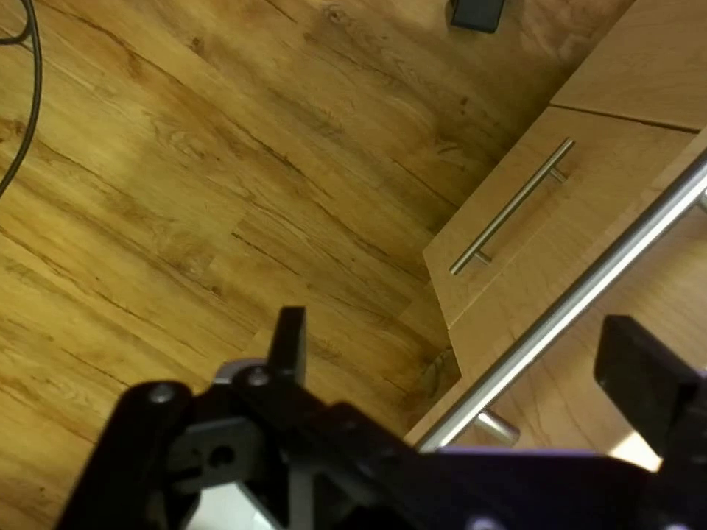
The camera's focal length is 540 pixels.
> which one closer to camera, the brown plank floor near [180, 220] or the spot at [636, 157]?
It looks like the spot at [636, 157] is nearer.
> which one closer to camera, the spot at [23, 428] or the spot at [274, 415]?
It looks like the spot at [274, 415] is nearer.
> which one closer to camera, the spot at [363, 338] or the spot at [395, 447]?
It looks like the spot at [395, 447] is nearer.
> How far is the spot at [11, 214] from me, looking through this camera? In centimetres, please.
103.2 cm from the camera.
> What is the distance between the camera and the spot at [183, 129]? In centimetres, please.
Somewhere near 96.2 cm.
